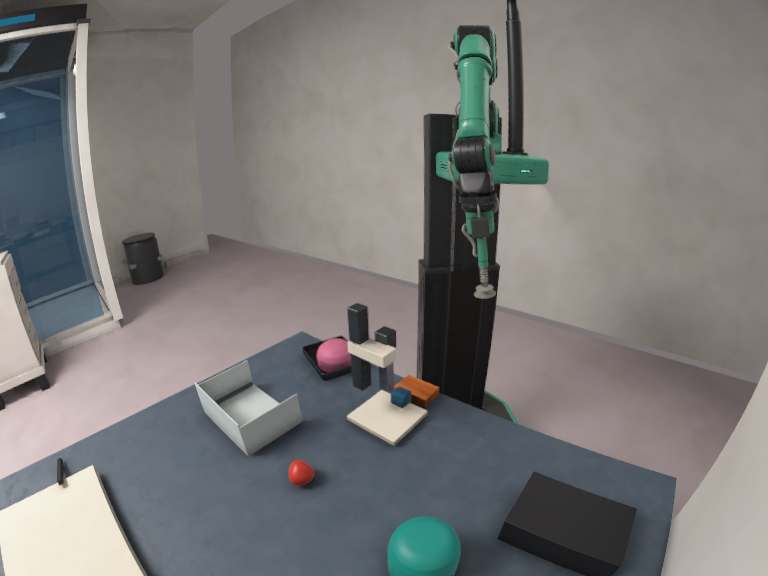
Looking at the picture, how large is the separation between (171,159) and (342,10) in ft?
9.22

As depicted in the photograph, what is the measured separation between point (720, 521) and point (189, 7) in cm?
509.6

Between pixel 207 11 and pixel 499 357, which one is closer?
pixel 499 357

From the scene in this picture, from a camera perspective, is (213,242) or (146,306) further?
(213,242)

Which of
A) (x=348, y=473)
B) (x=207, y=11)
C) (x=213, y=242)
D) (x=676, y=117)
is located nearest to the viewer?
(x=348, y=473)

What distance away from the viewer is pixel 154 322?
2.85 metres

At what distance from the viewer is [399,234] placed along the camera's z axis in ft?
11.49

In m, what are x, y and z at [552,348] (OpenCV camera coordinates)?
(1.179, 0.423, 2.378)

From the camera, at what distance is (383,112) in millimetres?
3158

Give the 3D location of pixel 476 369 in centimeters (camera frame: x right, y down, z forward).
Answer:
(36.8, 32.4, 141.5)

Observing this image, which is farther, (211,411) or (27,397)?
(27,397)

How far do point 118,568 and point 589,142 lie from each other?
2.96m

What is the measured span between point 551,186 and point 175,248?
449.8cm

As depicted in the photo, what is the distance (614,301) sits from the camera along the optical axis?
2.38 meters

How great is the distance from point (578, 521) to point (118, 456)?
0.90 metres

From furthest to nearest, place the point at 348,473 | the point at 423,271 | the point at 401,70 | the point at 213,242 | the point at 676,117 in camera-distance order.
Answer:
the point at 213,242 > the point at 401,70 > the point at 676,117 > the point at 423,271 > the point at 348,473

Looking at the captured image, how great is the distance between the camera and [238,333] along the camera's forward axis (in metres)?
2.69

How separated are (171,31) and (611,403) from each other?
233.92 inches

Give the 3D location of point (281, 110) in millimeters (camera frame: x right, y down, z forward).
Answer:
(-1248, -2162, 4026)

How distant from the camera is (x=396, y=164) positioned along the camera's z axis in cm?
326.4

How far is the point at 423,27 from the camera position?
2.60 m

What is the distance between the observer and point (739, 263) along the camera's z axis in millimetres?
1664

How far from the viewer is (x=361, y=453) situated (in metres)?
0.68
